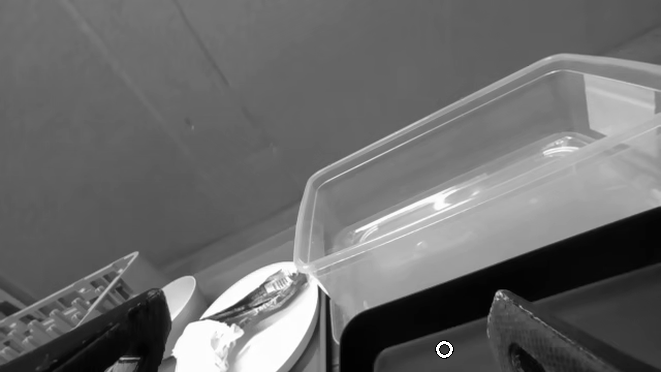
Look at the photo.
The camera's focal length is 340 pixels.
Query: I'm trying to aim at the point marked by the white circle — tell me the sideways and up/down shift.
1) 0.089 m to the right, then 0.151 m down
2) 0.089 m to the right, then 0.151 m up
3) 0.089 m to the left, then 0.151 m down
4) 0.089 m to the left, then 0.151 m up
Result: 1
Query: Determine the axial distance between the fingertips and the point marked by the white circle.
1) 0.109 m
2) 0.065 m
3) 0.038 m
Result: 1
